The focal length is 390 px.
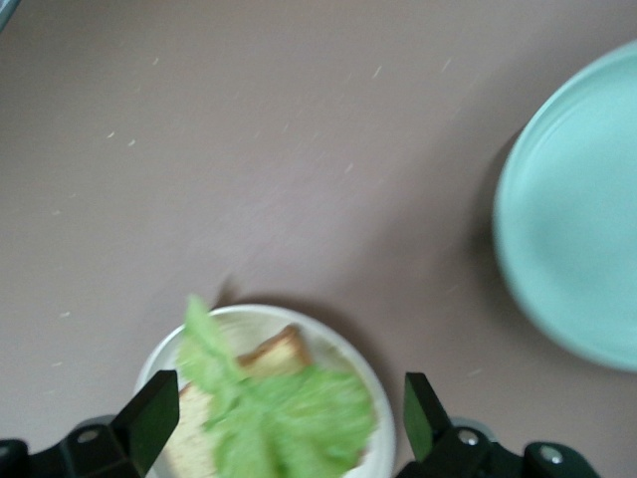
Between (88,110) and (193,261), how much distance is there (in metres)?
0.15

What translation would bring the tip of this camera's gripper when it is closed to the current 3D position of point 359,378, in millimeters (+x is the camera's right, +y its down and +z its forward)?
(38, 38, 109)

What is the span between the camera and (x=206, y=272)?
309 millimetres

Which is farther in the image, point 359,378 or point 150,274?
point 150,274

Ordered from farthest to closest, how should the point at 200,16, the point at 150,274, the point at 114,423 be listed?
the point at 150,274 → the point at 200,16 → the point at 114,423

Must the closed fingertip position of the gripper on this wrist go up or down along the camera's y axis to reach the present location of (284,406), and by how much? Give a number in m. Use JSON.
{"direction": "down", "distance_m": 0.059}

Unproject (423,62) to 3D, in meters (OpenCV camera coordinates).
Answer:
(0.071, -0.123, 0.264)

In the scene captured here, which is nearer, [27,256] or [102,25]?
[102,25]

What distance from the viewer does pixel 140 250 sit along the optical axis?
0.32 metres

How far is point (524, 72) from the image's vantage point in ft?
0.84

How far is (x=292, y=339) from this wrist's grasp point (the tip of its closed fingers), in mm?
120

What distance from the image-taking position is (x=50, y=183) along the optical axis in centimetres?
32.3

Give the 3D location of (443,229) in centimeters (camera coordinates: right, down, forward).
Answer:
(8.7, -0.8, 27.5)

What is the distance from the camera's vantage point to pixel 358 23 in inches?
10.57

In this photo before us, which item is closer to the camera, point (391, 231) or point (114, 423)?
point (114, 423)

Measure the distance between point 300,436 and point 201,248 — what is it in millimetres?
160

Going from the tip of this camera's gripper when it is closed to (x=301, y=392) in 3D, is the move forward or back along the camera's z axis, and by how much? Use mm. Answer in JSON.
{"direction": "forward", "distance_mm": 110}

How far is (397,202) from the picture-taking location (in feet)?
0.91

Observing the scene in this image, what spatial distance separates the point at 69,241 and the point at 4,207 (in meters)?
0.07

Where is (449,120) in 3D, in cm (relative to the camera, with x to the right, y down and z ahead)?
(8.9, -8.3, 26.6)

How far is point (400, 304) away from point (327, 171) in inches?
4.41

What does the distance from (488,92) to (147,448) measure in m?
0.28

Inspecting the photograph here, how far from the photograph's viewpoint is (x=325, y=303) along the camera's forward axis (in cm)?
29.6

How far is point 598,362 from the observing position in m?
0.27

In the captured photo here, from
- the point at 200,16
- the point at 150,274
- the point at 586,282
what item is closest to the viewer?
the point at 586,282

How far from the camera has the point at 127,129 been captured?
0.31 m

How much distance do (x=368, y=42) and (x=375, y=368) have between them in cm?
24.0
